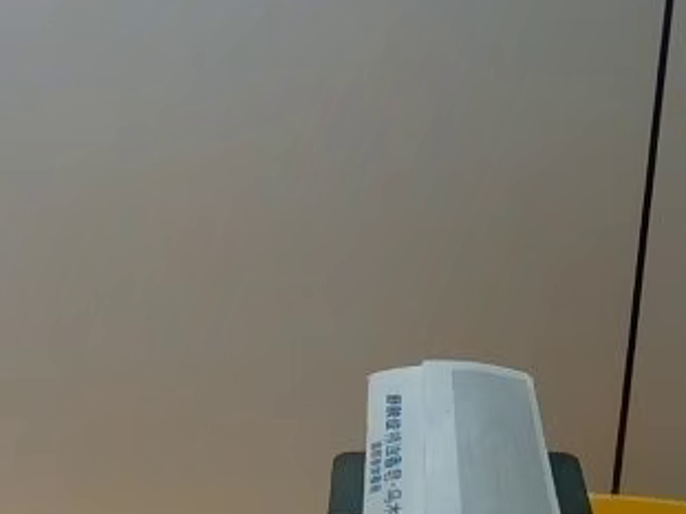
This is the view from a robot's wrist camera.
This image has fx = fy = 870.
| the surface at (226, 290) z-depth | 0.464 meters |
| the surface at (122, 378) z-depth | 0.476 meters |
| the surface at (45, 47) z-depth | 0.459 meters |
